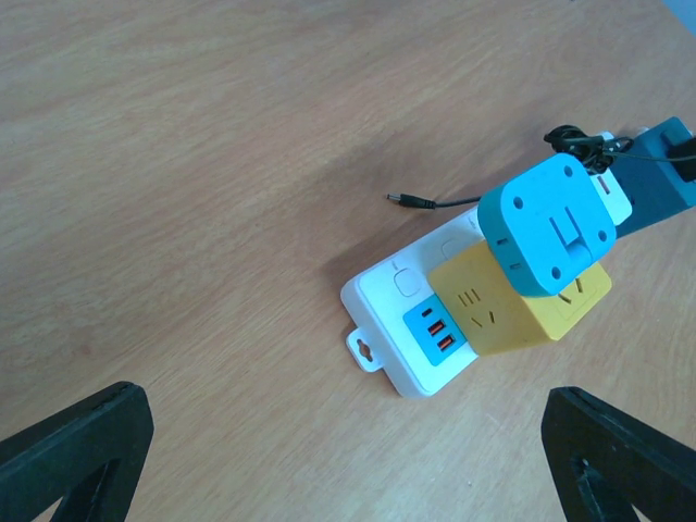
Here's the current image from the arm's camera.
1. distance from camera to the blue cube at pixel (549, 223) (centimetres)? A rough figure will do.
It's roughly 19 cm from the lens.
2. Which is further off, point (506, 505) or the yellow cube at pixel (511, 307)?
The more distant is point (506, 505).
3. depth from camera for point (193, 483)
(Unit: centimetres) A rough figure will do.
21 cm, roughly.
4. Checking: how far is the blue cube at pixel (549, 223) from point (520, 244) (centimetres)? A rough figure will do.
About 2 cm.
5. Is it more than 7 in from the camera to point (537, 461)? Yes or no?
yes
